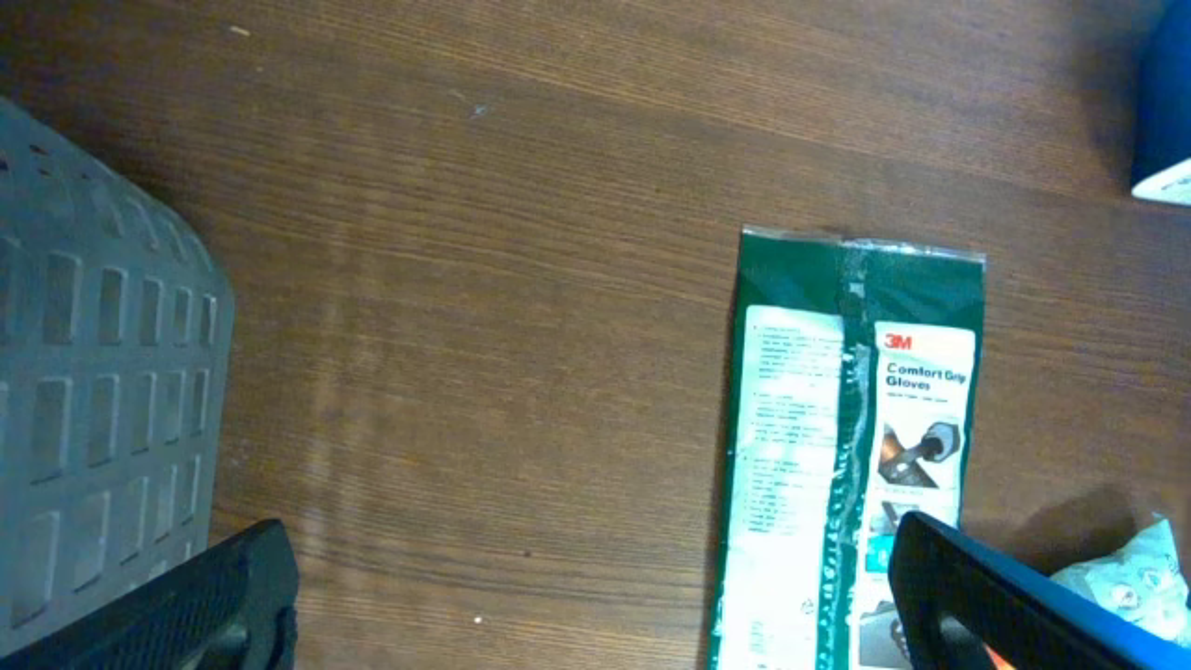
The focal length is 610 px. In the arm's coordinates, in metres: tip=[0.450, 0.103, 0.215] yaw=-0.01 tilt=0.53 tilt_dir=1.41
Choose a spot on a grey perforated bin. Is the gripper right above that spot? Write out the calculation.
Grey perforated bin: at (118, 308)
Spot straight below the gripper: (555, 429)
Error right in the picture ≈ -0.151 m
Error up in the picture ≈ 0.048 m
Picture right, in the arm's axes = (cos(yaw), sin(yaw)) = (cos(-0.01), sin(-0.01)) = (1.000, -0.010)
Picture up, in the arm's axes = (-sin(yaw), cos(yaw)) = (0.010, 1.000)
Move = error right * picture right + error up * picture up = -0.151 * (1.000, -0.010) + 0.048 * (0.010, 1.000) = (-0.151, 0.050) m
New position = tip + move = (0.450, 0.103) + (-0.151, 0.050) = (0.299, 0.153) m
Length of the move = sqrt((-0.151)^2 + 0.050^2) = 0.159 m
Lined up (within 0.02 m)? 0.159 >= 0.02, so no
